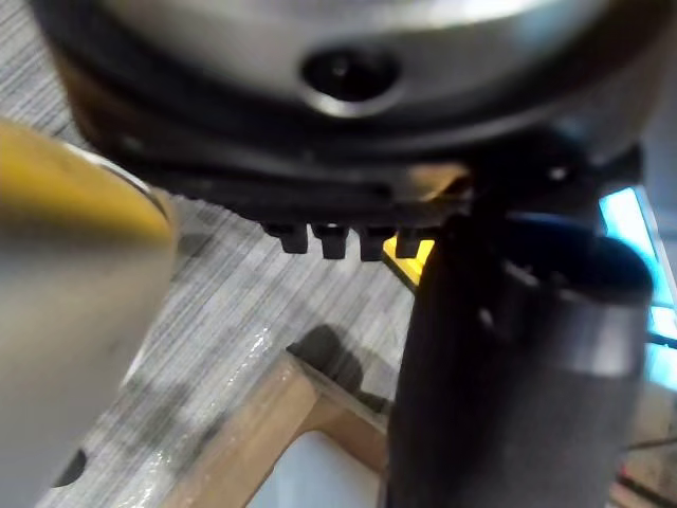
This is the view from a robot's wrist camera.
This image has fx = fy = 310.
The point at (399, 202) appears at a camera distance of 67 millimeters.
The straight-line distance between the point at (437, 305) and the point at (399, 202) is 23 millimeters.
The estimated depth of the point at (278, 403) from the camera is 546 millimeters.
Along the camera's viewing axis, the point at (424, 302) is 65 millimeters out.
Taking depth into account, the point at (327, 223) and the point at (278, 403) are 529 millimeters apart.
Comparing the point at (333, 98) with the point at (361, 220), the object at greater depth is the point at (361, 220).
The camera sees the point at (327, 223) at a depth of 93 millimeters.
